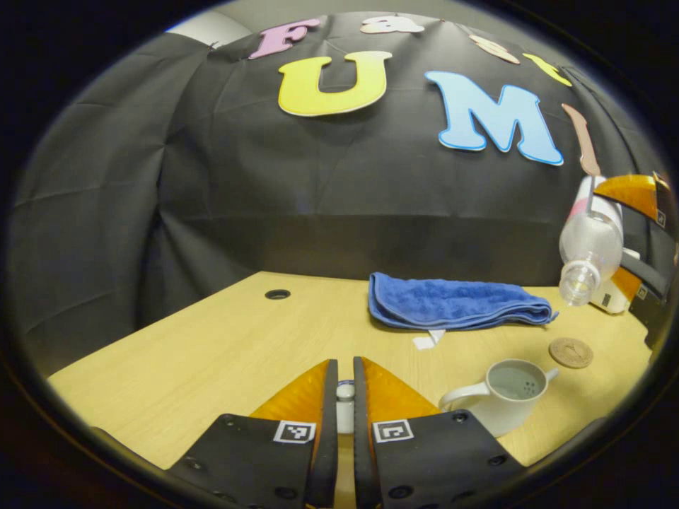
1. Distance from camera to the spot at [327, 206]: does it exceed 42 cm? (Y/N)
Y
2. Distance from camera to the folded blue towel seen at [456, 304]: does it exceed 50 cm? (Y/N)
N
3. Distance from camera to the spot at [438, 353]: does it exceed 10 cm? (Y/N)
Y
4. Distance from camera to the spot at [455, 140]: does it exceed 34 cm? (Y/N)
Y
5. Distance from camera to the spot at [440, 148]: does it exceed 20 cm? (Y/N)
Y
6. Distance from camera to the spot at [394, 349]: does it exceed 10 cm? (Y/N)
Y
